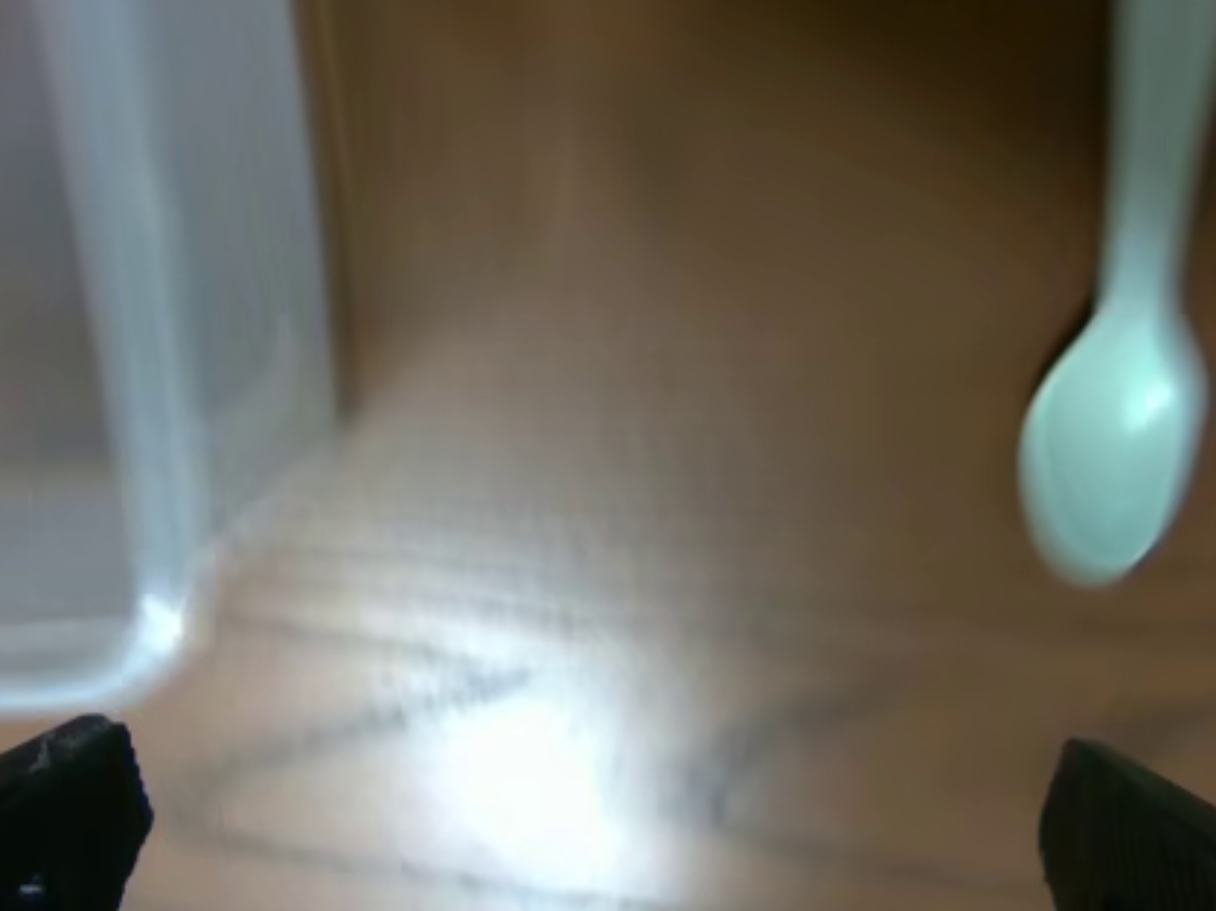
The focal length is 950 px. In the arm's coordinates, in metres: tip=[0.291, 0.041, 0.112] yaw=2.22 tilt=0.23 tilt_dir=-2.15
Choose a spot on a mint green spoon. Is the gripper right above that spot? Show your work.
Mint green spoon: pixel (1121, 403)
Where the gripper would land: (625, 497)
Error right in the image ≈ 0.104 m
Error up in the image ≈ 0.025 m
Image right, in the arm's axes = (cos(yaw), sin(yaw)) = (cos(2.22), sin(2.22)) = (-0.605, 0.797)
Image up, in the arm's axes = (-sin(yaw), cos(yaw)) = (-0.797, -0.605)
Move = error right × image right + error up × image up = 0.104 × (-0.605, 0.797) + 0.025 × (-0.797, -0.605) = (-0.083, 0.068) m
Target = tip + move = (0.291, 0.041) + (-0.083, 0.068) = (0.208, 0.109) m
Length of the move = √((-0.083)² + 0.068²) = 0.107 m
Lined up (within 0.02 m)? 0.107 ≥ 0.02, so no
